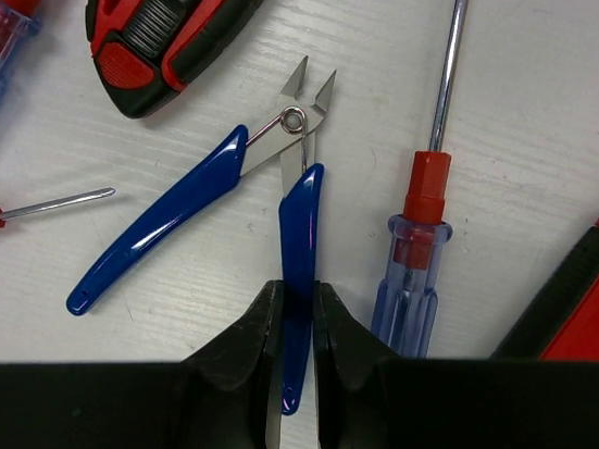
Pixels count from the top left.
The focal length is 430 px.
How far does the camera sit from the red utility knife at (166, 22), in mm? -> 125
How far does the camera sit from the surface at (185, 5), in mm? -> 124
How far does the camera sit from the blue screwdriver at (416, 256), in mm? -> 139
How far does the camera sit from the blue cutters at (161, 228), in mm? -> 147
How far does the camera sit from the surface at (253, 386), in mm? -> 67
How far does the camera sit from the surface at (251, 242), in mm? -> 153
